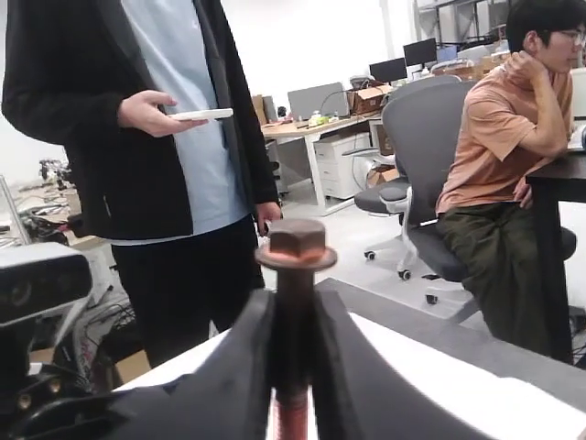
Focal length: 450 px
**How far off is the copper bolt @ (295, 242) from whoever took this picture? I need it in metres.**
0.11

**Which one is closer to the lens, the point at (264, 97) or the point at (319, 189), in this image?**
point at (319, 189)

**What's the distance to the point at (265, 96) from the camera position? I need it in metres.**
4.34

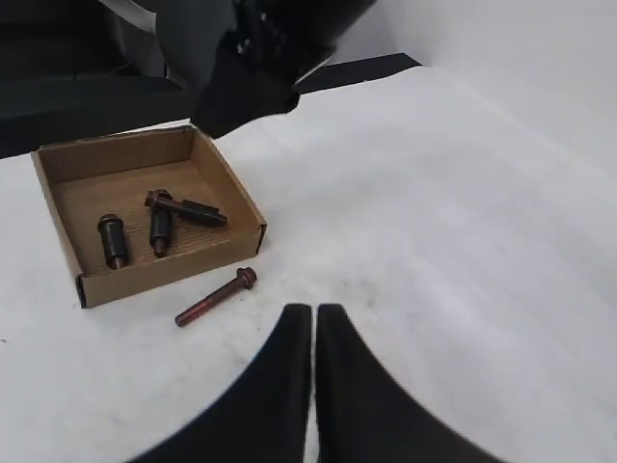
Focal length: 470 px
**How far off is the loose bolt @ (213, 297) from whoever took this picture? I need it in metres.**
0.38

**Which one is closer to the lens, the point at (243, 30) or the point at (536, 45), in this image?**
point at (243, 30)

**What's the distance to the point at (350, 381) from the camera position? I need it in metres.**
0.08

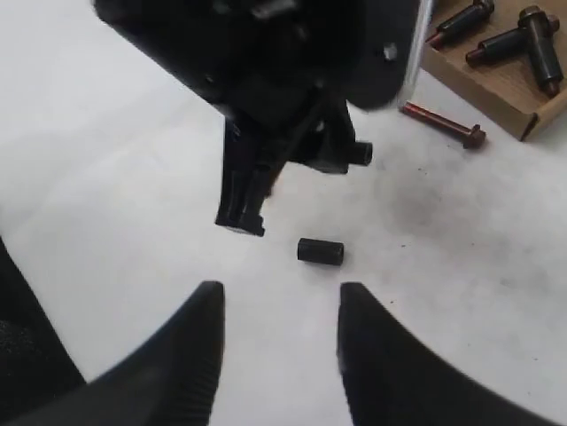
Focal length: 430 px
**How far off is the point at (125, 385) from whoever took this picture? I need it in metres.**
0.07

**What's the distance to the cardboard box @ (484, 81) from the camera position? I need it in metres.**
0.36

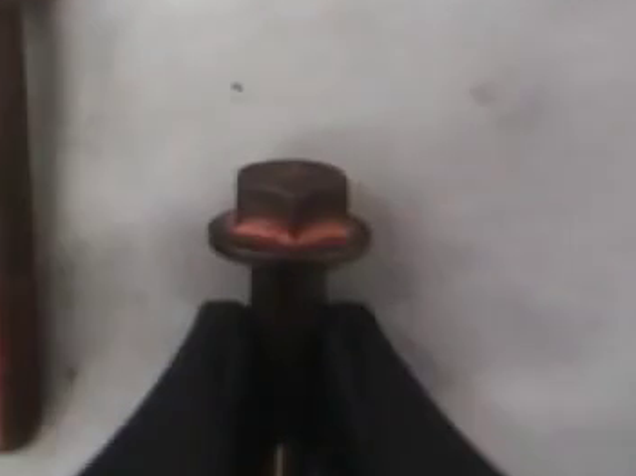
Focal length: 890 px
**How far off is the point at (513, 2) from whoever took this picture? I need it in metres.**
0.11

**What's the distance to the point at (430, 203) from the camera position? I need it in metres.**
0.12

